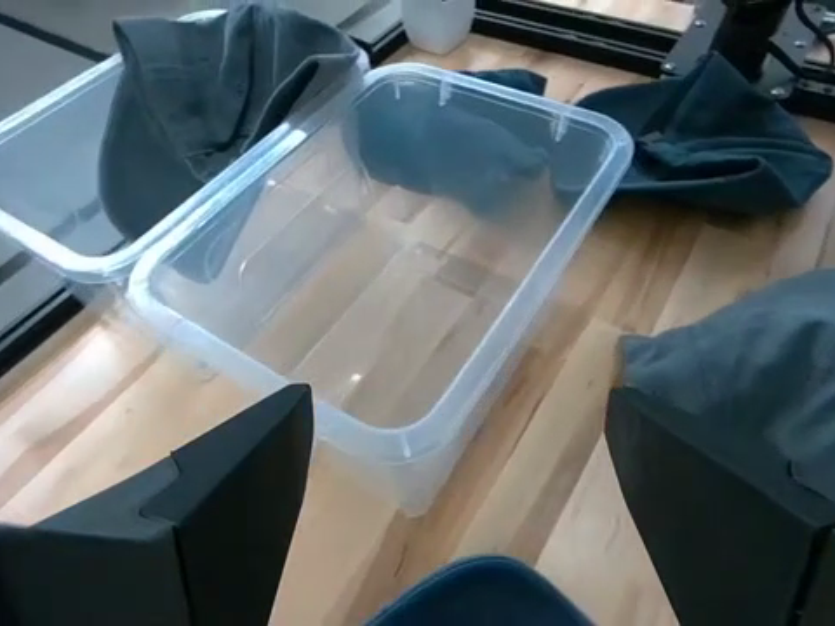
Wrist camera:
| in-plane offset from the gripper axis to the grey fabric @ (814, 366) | 0.227 m right / 0.086 m down |
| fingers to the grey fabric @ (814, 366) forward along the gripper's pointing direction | 0.208 m |
